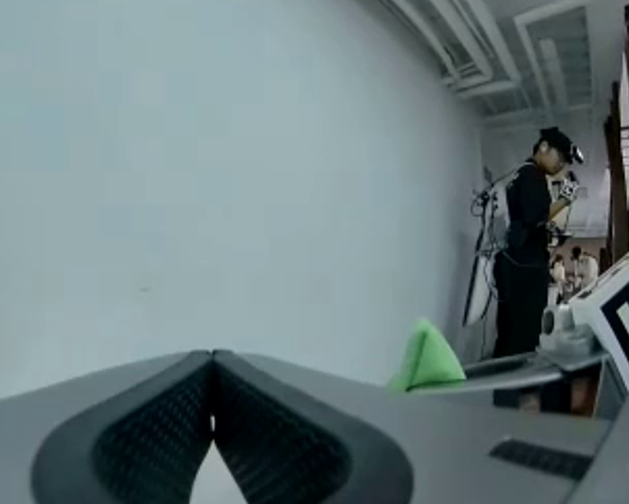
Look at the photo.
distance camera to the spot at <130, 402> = 0.071 m
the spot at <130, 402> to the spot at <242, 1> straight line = 1.243 m
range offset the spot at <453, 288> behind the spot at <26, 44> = 1.836 m
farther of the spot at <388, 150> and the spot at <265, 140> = The spot at <388, 150>
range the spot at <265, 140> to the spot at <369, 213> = 0.627 m
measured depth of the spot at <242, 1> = 0.885 m
